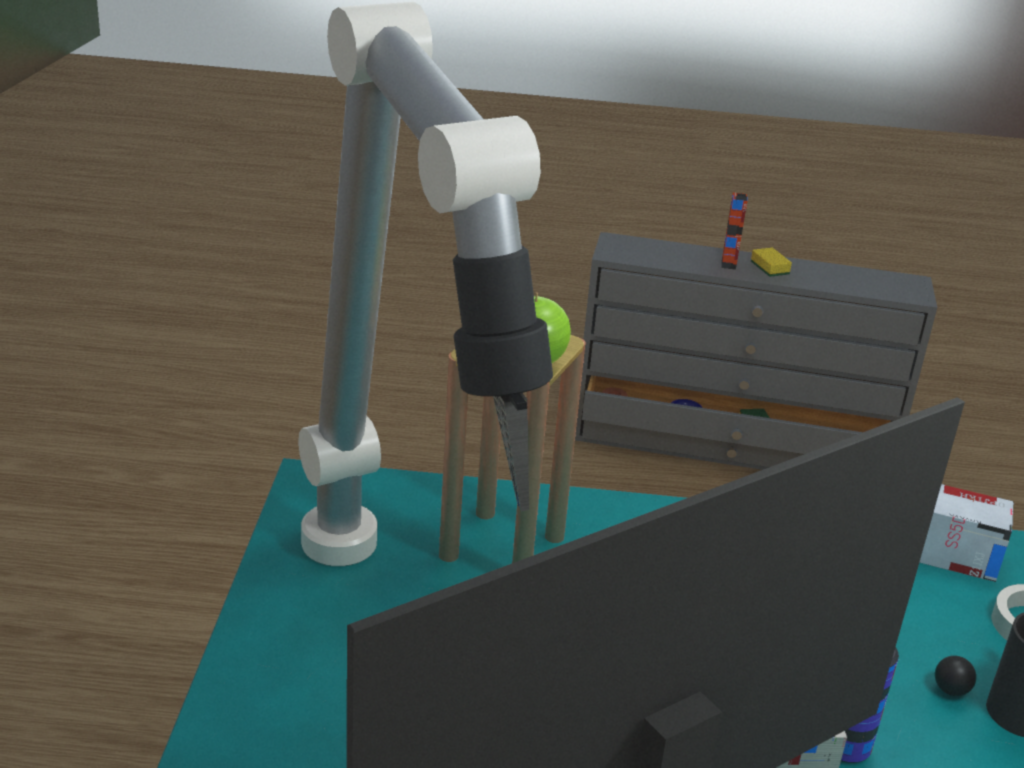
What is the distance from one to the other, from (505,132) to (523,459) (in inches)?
10.45

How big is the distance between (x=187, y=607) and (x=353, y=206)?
5.676ft

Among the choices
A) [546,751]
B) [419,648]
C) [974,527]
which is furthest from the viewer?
[974,527]

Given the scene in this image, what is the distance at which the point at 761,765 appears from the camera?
1114mm

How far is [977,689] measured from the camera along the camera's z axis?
1431 mm

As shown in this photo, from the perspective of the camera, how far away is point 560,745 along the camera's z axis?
0.926 metres

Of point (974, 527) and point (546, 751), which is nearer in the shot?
point (546, 751)

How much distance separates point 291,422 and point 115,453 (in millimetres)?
448

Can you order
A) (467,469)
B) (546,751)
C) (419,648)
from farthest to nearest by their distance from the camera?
(467,469) > (546,751) > (419,648)

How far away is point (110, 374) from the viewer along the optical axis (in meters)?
3.576

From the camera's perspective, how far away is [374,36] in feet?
3.768

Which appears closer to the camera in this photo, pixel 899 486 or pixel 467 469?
pixel 899 486

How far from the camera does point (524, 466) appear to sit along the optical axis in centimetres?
108.6

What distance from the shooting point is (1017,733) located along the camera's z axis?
1.374 m

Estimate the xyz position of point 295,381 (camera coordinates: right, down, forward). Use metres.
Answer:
(-0.594, -0.007, 3.610)

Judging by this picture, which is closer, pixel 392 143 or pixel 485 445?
pixel 392 143

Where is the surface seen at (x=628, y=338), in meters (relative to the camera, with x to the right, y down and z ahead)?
(0.289, -0.113, 3.259)

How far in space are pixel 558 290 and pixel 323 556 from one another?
2.747 m

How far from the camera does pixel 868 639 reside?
1.120m

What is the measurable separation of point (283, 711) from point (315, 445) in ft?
0.961

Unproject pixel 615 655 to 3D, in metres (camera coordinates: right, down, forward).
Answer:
(0.072, 0.189, 0.914)

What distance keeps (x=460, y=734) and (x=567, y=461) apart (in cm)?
71.3

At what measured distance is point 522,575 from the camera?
81.5cm
